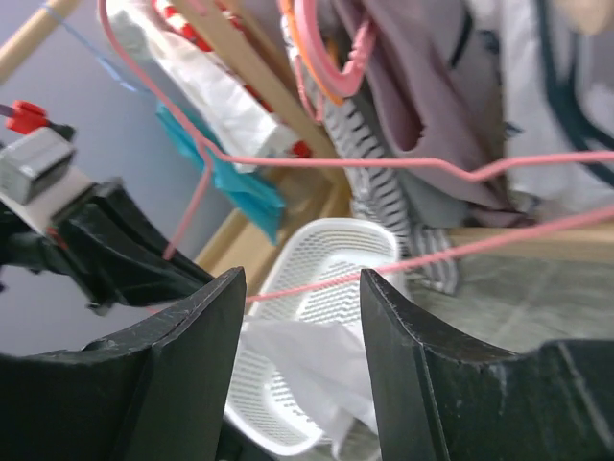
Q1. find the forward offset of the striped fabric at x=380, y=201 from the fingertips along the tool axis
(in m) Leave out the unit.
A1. 0.259

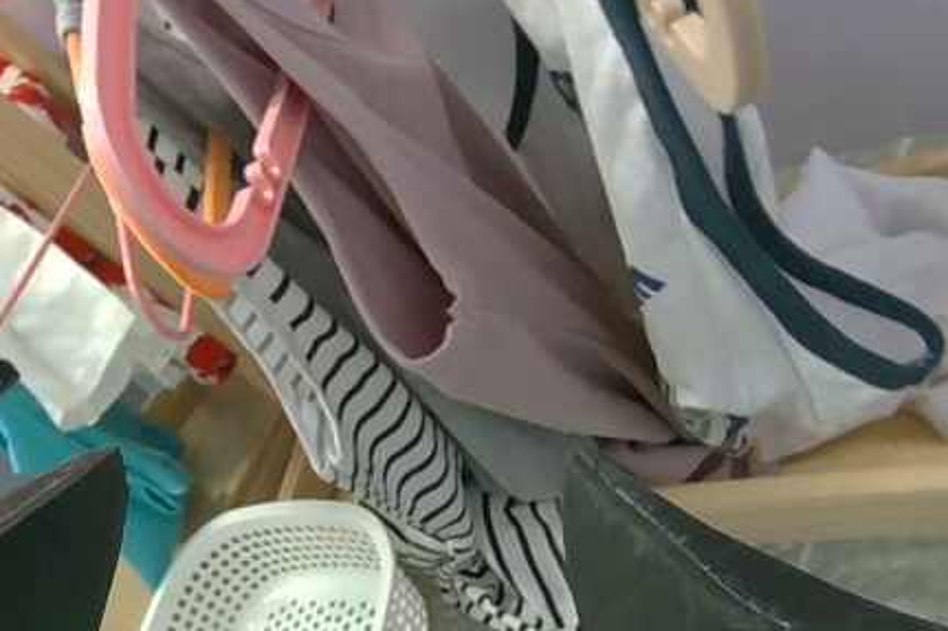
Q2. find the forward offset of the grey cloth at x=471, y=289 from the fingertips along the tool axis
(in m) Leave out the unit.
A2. 0.178

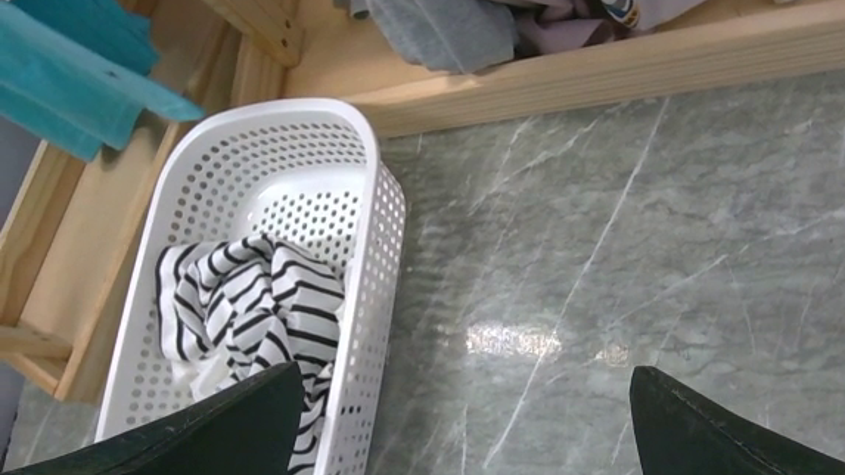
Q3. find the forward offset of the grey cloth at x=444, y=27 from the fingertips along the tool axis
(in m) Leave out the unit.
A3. 0.305

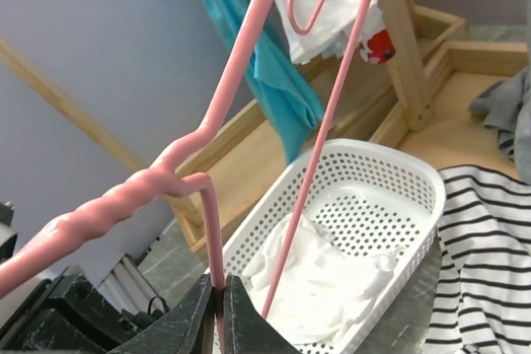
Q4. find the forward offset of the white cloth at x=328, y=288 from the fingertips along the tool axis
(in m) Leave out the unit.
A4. 0.192

